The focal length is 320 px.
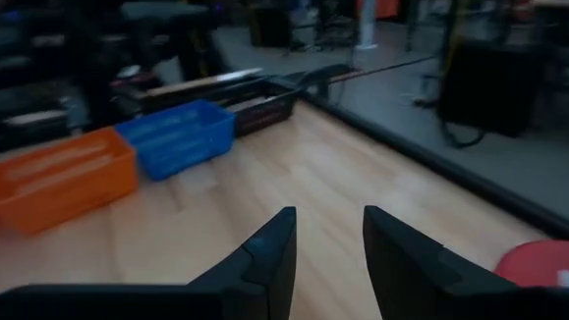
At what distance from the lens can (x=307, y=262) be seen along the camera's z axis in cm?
31.0

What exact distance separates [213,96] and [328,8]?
461.9cm

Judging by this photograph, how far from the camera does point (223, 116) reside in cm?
50.0

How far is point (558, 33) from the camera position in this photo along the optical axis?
2.032m

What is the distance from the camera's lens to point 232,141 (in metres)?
0.499

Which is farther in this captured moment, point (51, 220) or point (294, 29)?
point (294, 29)

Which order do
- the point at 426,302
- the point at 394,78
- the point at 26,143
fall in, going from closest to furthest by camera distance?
the point at 426,302
the point at 26,143
the point at 394,78

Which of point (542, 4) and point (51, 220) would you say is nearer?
point (51, 220)

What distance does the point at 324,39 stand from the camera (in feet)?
15.663

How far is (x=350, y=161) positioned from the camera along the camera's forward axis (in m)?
0.464

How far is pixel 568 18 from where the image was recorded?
6.384 ft

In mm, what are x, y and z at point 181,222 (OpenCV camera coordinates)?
(-119, 72, 373)

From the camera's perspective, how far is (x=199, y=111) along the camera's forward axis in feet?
1.800

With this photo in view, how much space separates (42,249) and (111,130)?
18.9 cm

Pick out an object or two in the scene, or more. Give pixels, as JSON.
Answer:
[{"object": "blue bin", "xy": [178, 134]}]

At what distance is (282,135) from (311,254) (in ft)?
0.868

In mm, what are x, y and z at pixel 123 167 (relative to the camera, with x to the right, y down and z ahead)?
(-199, 9, 403)

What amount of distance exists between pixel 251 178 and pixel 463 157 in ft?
6.283
